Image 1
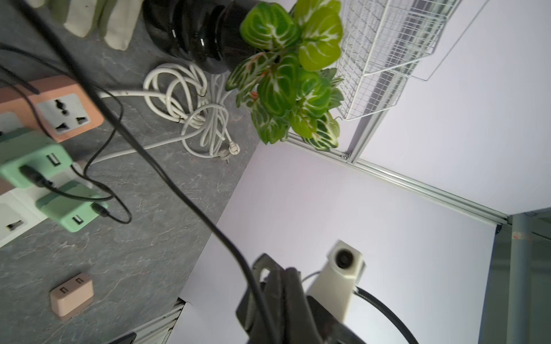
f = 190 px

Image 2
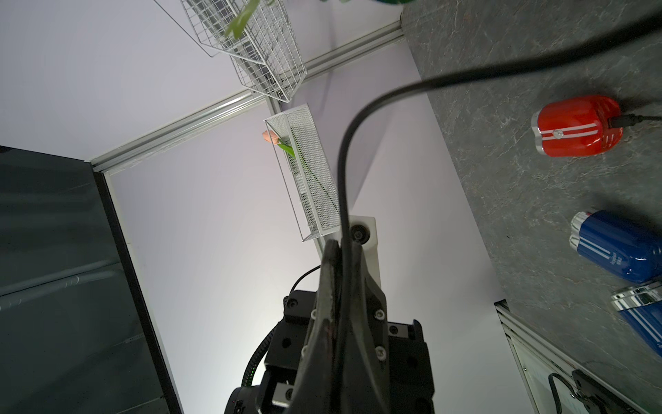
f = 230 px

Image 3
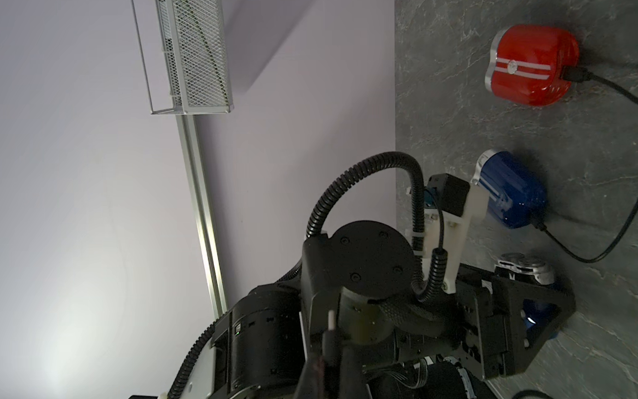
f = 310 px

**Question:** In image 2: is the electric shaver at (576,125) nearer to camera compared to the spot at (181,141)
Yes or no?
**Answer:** yes

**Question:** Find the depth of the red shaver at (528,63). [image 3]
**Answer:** 238 mm

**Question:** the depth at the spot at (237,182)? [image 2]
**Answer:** 677 mm

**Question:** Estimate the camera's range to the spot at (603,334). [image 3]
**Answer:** 238 mm

